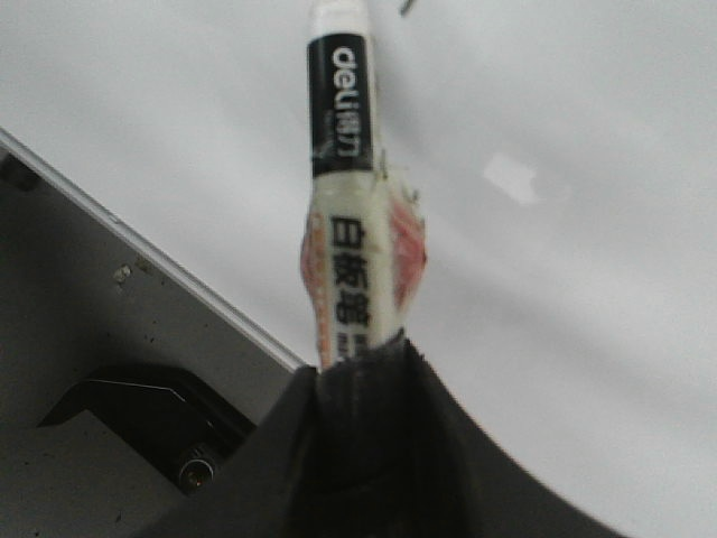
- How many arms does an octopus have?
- An octopus has eight arms.
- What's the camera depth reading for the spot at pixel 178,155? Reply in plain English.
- The spot at pixel 178,155 has a depth from the camera of 26.6 centimeters.
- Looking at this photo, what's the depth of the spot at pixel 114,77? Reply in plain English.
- The spot at pixel 114,77 lies at roughly 25.5 centimeters from the camera.
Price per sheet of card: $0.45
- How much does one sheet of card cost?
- One sheet of card costs $0.45.
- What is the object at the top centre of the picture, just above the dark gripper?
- A whiteboard marker
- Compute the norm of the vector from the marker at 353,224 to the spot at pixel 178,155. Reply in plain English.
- A straight line from the marker at 353,224 to the spot at pixel 178,155 would be 18.3 centimeters long.
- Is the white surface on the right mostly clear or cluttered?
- Mostly clear
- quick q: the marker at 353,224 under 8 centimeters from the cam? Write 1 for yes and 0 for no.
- 0
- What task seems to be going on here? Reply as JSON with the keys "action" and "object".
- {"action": "picking up or holding", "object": "whiteboard marker"}
